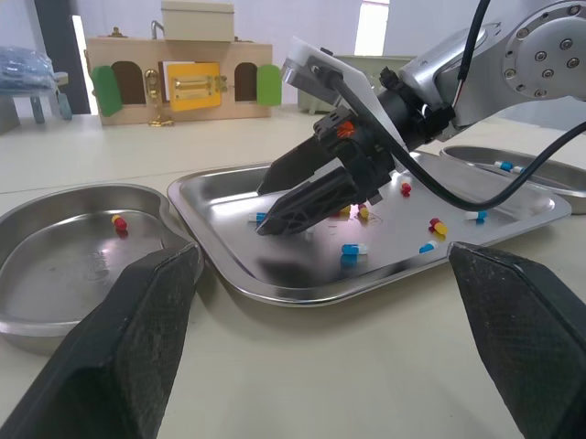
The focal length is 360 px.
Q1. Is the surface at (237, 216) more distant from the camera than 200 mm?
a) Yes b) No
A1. a

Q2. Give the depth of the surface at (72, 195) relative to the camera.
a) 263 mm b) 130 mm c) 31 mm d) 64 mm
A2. a

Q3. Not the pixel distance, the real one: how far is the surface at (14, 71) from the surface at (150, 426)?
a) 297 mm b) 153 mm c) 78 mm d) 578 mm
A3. d

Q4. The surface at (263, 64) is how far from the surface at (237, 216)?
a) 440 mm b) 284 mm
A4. a

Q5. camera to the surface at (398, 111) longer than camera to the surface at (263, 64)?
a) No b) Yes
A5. a

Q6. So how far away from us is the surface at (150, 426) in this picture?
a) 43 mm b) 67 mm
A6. b

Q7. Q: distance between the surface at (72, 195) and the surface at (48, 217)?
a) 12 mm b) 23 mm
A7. b

